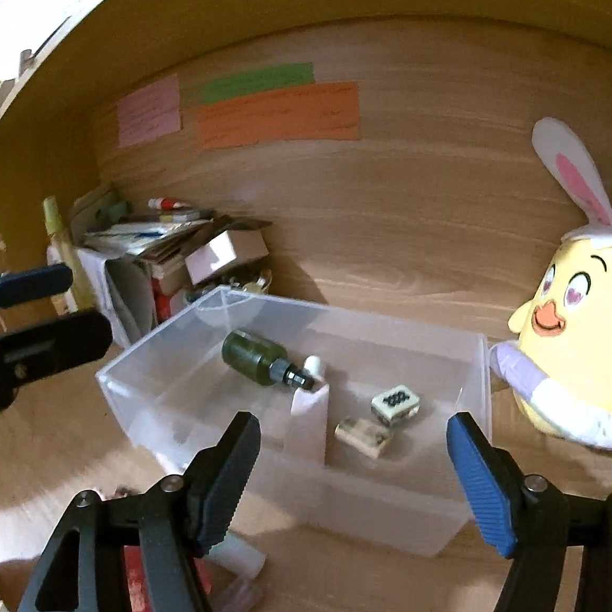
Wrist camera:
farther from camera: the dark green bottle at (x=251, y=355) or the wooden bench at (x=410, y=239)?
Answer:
The wooden bench.
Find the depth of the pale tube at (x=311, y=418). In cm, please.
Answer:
About 25.5 cm.
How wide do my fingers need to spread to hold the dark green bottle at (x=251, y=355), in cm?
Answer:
About 4.0 cm.
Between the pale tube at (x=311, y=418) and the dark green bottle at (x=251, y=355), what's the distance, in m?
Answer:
About 0.079 m.
